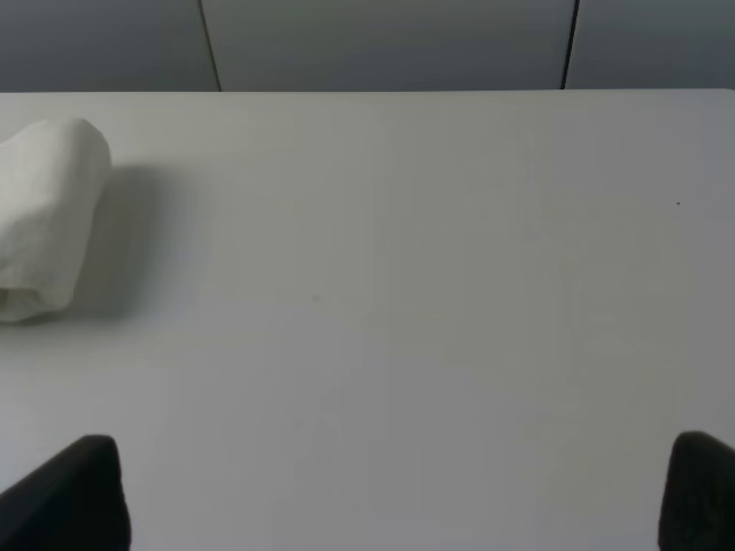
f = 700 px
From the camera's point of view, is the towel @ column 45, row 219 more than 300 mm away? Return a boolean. True
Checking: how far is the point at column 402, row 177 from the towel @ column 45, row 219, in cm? 26.5 cm.
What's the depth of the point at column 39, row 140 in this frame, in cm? 52.0 cm.
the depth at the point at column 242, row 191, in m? 0.562 m.
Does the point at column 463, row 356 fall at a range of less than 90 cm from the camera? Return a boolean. True
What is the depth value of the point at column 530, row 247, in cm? 51.4 cm.
